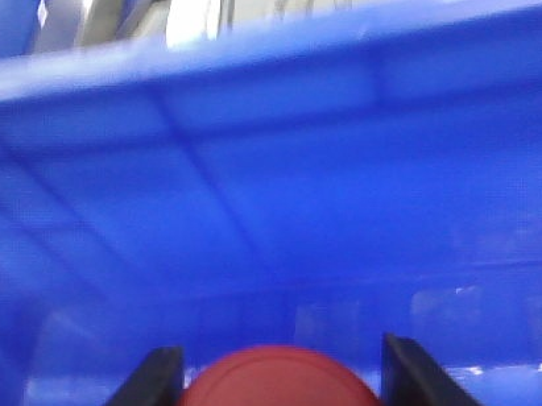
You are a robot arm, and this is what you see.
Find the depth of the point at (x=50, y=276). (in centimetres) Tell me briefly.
The point at (x=50, y=276) lies at roughly 32.2cm from the camera.

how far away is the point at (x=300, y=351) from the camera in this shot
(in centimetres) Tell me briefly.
Measured from the camera, the point at (x=300, y=351) is 11.6cm away.

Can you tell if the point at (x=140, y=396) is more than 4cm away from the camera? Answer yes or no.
yes

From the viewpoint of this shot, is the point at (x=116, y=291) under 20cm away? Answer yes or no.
no

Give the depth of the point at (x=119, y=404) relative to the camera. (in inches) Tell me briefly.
The point at (x=119, y=404) has a depth from the camera of 3.6in.

